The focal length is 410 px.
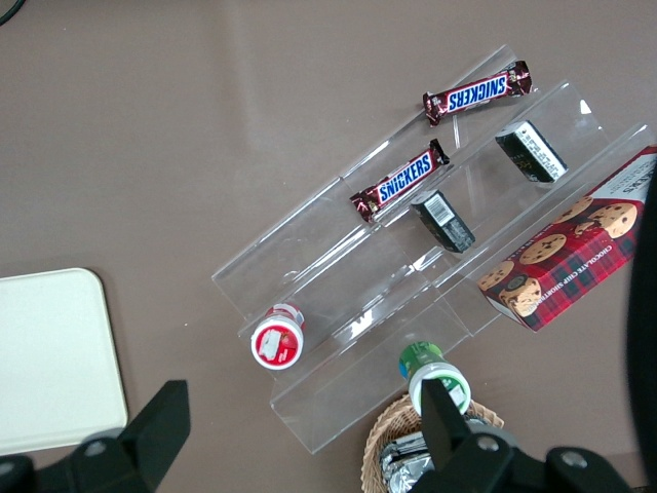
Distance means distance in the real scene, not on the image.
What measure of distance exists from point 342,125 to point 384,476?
0.492 meters

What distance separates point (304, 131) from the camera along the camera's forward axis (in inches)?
22.64

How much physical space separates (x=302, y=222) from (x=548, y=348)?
0.407 m

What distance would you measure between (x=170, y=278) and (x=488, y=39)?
0.559 meters

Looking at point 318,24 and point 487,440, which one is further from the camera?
point 318,24

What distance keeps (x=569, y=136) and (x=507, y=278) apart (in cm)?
25.9

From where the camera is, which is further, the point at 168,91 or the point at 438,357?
the point at 168,91

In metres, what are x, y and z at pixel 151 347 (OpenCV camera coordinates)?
(-0.267, 0.152, 0.597)

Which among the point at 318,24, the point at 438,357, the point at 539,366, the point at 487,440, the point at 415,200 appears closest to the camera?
the point at 487,440

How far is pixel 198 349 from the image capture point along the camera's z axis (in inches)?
23.55

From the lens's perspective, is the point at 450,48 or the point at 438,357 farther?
the point at 450,48

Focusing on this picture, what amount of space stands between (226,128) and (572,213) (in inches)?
17.67

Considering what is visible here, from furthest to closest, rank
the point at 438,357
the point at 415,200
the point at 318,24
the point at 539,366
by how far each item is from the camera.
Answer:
1. the point at 539,366
2. the point at 318,24
3. the point at 415,200
4. the point at 438,357

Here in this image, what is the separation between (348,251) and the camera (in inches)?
22.95

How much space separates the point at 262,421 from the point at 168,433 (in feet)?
1.745

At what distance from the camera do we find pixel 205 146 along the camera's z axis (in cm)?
57.4

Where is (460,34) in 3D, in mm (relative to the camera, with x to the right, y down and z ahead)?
(173, -289, 566)

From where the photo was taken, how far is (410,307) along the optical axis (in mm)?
529

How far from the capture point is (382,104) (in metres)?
0.573

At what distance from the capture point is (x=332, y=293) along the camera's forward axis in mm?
593

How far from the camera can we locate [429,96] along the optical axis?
1.762ft

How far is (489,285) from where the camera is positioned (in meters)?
0.446

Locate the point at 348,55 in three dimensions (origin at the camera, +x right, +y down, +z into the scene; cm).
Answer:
(1.9, -26.0, 56.6)
